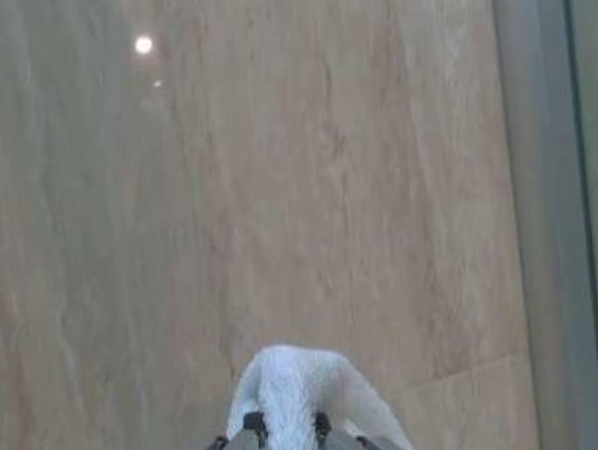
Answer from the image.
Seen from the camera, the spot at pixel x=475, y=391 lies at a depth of 339 mm.
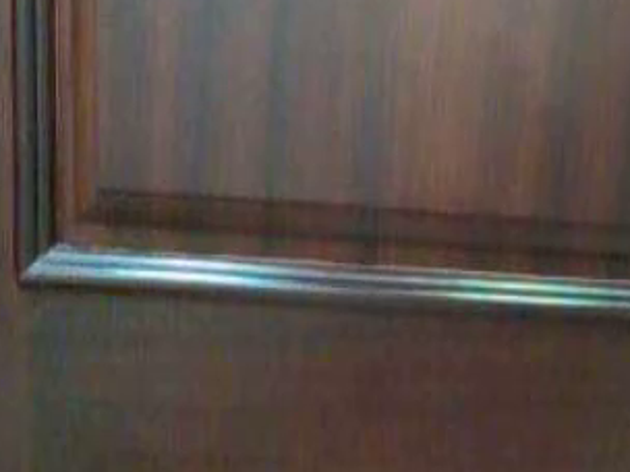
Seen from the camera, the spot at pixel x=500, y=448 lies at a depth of 399 mm.
